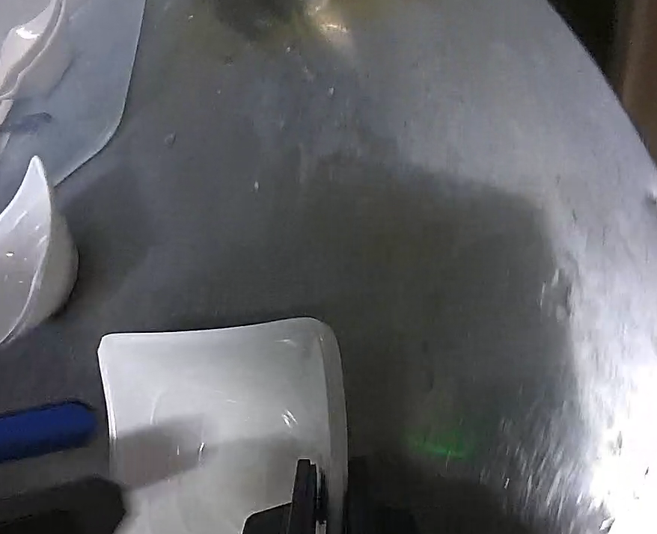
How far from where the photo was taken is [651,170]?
4.85 inches

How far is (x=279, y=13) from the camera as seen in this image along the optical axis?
0.691 ft

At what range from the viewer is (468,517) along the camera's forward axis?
0.116 m

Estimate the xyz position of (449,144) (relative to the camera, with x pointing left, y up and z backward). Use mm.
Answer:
(-41, 43, -151)

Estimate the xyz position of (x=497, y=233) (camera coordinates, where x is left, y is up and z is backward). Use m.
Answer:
(-0.051, 0.011, -0.135)

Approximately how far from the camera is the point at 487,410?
12.2 centimetres

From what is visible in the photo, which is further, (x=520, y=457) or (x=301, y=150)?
(x=301, y=150)

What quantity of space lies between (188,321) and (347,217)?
7.4 centimetres

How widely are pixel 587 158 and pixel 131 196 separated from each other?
19.1 centimetres

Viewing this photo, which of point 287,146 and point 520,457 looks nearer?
point 520,457

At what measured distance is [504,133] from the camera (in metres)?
0.147

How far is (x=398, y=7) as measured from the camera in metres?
0.182

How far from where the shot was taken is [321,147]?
170mm

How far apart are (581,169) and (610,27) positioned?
3.12 inches

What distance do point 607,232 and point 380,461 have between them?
10.0 centimetres

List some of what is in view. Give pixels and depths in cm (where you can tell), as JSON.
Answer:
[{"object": "clear plastic bin", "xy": [42, 25]}, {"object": "steel table", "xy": [439, 153], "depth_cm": 15.1}, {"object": "white square plate", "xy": [215, 428]}]

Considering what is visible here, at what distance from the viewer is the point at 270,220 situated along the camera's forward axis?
0.554 feet
